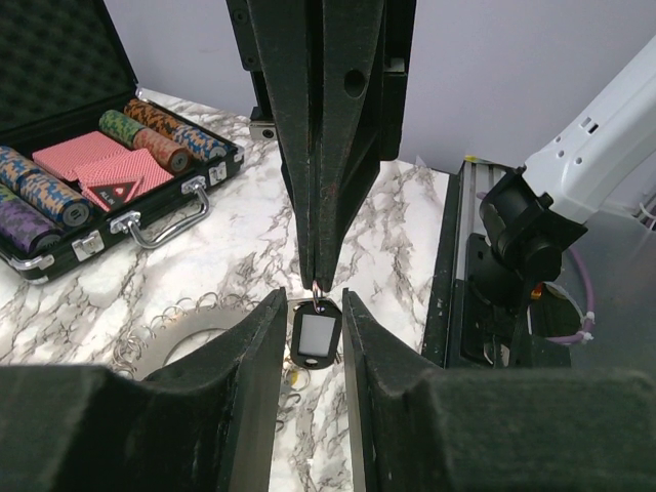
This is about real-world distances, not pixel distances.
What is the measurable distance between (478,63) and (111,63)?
54.1 cm

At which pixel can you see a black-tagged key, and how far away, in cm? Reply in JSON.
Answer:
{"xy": [314, 336], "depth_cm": 17.1}

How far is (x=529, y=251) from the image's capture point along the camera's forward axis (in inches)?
14.33

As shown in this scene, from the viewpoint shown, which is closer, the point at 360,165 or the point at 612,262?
the point at 360,165

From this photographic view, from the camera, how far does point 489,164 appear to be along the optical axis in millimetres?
688

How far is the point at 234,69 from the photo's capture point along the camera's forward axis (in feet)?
2.286

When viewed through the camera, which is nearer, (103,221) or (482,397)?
(482,397)

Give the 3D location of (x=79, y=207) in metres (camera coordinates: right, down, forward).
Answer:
(-0.270, -0.047, 0.428)

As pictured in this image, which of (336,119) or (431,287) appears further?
(431,287)

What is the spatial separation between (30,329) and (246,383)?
0.379m

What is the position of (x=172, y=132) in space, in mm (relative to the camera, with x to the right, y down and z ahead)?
(-217, -162, 548)

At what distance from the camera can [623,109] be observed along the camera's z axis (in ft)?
0.997

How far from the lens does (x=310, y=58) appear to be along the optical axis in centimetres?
14.5

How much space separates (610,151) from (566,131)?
0.045 m

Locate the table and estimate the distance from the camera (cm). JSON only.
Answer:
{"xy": [257, 236], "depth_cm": 48.7}

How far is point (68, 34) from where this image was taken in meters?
0.536

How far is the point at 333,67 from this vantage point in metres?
0.143

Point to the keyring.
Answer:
[176,326]

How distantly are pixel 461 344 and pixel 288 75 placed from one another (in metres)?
0.346

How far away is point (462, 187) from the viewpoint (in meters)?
0.638
